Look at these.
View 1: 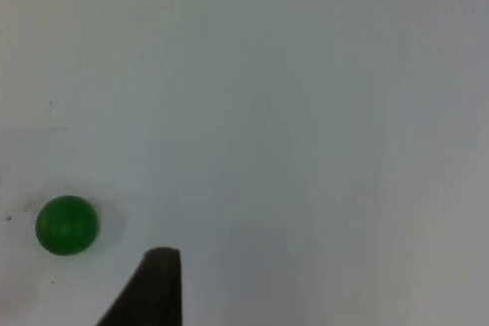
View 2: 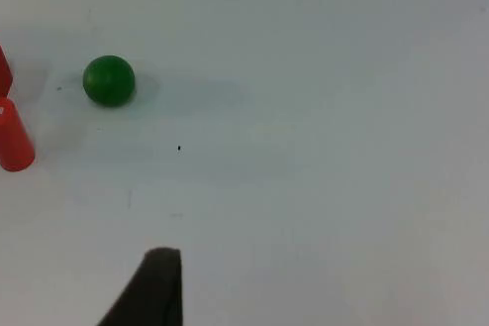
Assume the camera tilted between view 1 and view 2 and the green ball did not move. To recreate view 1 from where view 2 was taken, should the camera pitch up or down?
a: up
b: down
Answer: a
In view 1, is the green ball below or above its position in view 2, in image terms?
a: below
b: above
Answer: a
